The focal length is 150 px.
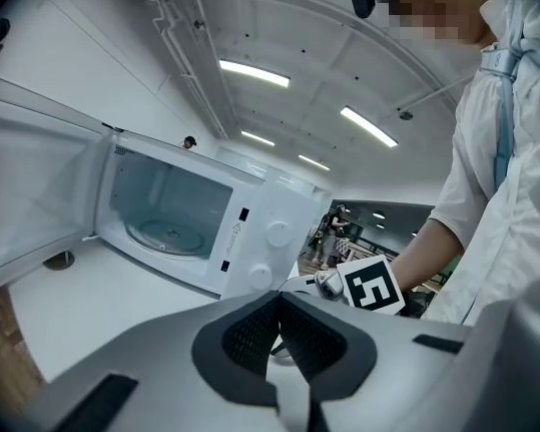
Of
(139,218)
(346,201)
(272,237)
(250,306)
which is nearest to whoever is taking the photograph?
(250,306)

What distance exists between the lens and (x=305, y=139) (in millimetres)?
4694

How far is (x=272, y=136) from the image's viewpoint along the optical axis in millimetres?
5121

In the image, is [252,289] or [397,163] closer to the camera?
[252,289]

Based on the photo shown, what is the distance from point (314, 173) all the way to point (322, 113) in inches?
90.01

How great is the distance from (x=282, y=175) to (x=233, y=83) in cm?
315.0

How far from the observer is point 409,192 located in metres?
2.68

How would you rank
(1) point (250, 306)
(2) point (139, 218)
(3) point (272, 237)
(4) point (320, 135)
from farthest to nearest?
(4) point (320, 135) > (2) point (139, 218) > (3) point (272, 237) > (1) point (250, 306)

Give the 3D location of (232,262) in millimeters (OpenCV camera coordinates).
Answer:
(-67, 83, 263)

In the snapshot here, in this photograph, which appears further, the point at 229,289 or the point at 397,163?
the point at 397,163

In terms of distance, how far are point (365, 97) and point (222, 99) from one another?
3.52 metres

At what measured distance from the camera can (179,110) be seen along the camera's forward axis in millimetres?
2854

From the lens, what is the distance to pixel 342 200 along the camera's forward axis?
4.87 m

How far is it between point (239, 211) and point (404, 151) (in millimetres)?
4482

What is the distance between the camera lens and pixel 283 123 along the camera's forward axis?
429.7 centimetres

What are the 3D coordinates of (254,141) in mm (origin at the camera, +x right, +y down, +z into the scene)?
(-551, -2644, 5110)

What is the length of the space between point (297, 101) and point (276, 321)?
418.3 cm

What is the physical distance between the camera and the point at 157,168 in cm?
41.1

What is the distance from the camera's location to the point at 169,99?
239.6cm

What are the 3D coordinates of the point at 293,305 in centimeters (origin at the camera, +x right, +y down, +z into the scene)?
(1.5, 5.9, 9.0)

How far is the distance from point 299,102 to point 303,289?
4112mm

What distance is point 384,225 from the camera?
14.549 feet
